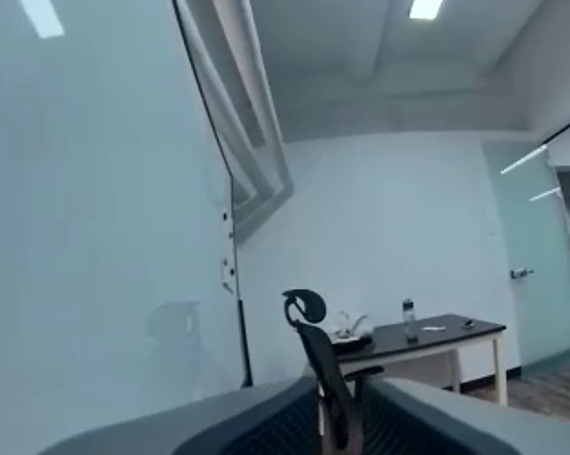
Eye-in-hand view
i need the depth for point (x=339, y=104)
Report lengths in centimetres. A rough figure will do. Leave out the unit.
256
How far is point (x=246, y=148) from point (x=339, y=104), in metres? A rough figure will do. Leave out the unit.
1.42
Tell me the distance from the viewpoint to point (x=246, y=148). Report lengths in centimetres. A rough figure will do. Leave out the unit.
161
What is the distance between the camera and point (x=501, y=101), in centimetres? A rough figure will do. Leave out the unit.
233
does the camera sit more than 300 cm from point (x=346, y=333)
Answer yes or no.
no
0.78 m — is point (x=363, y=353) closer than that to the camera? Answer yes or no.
no
